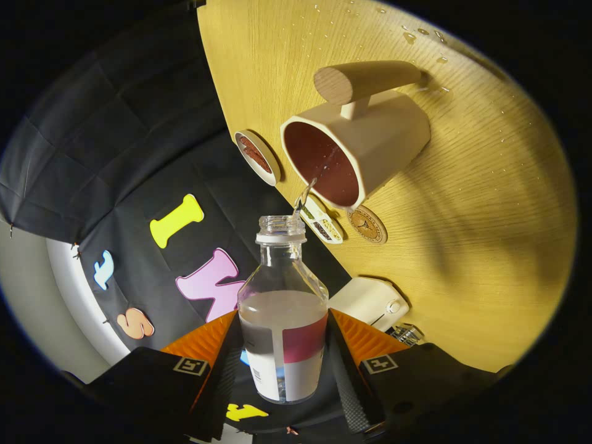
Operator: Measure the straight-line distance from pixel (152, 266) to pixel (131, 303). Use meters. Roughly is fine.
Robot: In the real scene, pixel (152, 266) and pixel (131, 303) are separated by 0.31 meters, point to point.
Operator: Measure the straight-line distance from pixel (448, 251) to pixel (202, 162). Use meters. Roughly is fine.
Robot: In the real scene, pixel (448, 251) and pixel (202, 162) are separated by 1.03 meters, point to point.
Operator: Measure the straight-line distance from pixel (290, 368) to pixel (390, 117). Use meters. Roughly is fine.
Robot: In the real scene, pixel (290, 368) and pixel (390, 117) are separated by 0.20 meters, point to point.
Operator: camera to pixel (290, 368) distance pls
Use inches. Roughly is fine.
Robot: The camera sees pixel (290, 368) at a depth of 4 inches.
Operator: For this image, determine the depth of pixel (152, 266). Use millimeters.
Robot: The distance between the lens and pixel (152, 266) is 753 millimeters.
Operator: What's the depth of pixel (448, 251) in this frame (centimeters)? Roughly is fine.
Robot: Relative to the camera, pixel (448, 251) sits at a depth of 21 centimeters.
